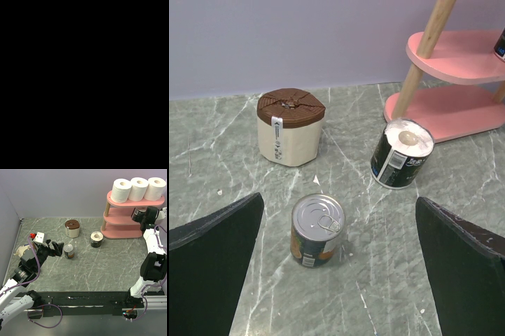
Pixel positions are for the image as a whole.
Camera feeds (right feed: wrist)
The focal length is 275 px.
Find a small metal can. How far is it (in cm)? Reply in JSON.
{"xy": [318, 230], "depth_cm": 36.6}
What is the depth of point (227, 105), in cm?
62.6
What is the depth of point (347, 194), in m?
0.539
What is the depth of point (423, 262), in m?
0.480
